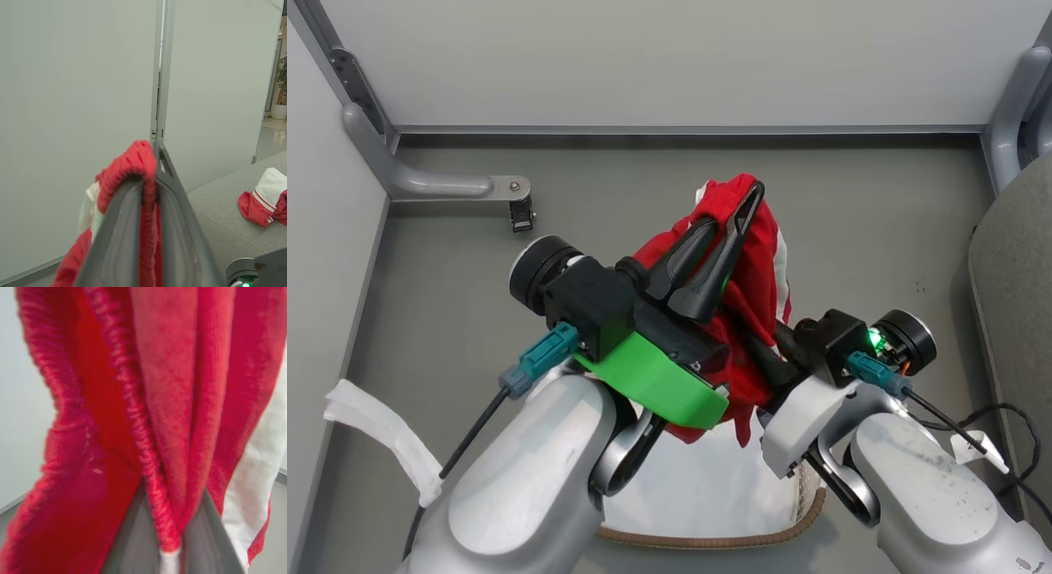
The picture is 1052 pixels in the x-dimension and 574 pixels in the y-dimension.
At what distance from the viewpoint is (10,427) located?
1.667ft

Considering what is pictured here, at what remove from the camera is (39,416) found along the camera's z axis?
1.797ft

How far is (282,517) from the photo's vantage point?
0.545 metres

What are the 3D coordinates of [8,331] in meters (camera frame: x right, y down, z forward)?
(-0.274, -0.202, 0.418)

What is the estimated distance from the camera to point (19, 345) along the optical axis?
1.485ft

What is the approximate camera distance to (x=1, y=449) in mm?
514

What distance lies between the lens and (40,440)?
57.4 centimetres

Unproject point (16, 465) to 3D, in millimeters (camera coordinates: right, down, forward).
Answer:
(-340, 95, 558)

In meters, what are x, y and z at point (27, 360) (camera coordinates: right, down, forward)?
(-0.267, -0.162, 0.476)

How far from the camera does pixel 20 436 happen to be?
0.535m

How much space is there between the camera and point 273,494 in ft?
1.992

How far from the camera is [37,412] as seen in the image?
0.539m
